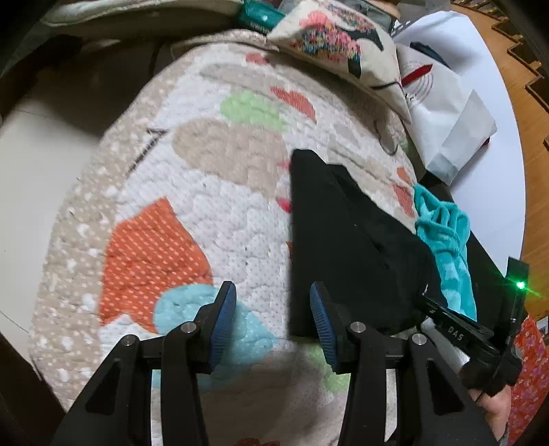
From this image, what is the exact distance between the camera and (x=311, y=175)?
224 millimetres

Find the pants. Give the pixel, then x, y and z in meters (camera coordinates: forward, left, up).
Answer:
(347, 247), at (0.202, -0.073, -0.017)

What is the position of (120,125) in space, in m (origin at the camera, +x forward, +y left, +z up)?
(0.173, 0.177, 0.121)

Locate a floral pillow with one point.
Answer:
[340,41]

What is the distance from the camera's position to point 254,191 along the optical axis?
19.7 cm

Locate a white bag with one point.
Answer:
[450,127]

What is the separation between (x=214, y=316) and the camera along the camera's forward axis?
0.084 m

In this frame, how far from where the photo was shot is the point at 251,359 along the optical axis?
13.8cm

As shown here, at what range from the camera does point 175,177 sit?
0.161 metres

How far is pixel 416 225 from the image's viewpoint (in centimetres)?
39.8

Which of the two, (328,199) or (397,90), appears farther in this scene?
(397,90)

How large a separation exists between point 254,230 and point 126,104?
689 millimetres

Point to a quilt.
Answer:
[178,192]

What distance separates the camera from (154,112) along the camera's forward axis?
0.179m

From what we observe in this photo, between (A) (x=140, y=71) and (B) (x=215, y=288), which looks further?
(A) (x=140, y=71)

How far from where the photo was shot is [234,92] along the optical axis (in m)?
0.242

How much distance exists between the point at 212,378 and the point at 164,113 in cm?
25.3

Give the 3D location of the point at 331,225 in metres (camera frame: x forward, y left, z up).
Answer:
(0.205, -0.057, 0.005)

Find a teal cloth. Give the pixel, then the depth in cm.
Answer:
[446,240], 34.1 cm

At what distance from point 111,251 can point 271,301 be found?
0.434ft

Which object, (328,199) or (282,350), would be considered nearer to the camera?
(282,350)

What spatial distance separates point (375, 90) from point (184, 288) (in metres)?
0.498
